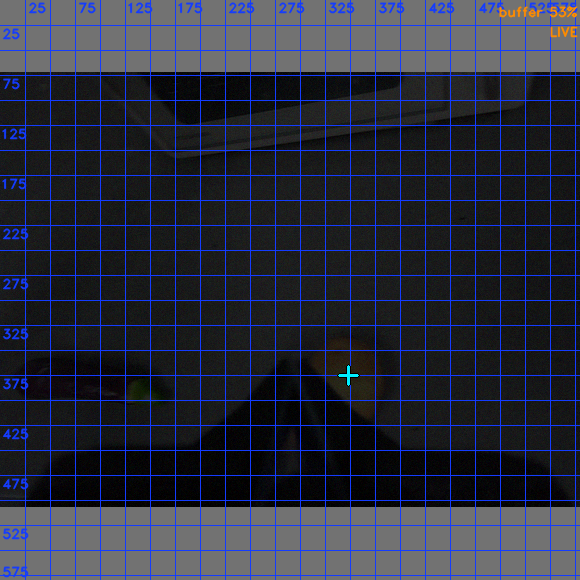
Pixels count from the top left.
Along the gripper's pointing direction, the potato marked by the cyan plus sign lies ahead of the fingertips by 14.0 cm.
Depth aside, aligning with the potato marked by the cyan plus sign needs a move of 3.8 cm to the right and 9.5 cm down.
